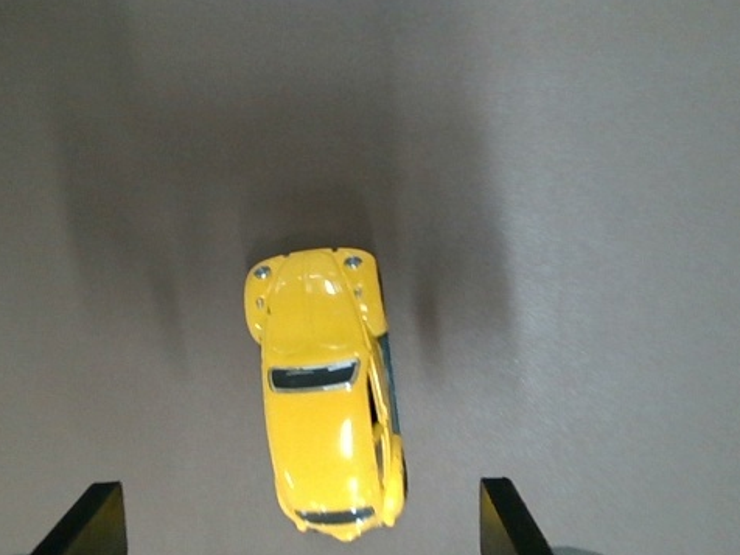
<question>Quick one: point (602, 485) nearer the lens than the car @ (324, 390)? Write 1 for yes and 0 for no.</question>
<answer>0</answer>
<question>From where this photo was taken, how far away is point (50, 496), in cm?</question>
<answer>24.3 cm.</answer>
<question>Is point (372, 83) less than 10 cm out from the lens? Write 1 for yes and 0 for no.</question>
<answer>0</answer>
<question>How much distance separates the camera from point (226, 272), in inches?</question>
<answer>8.7 in.</answer>
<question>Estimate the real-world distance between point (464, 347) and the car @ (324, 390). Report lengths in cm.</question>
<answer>6.4 cm.</answer>
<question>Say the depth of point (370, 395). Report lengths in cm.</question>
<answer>18.4 cm.</answer>
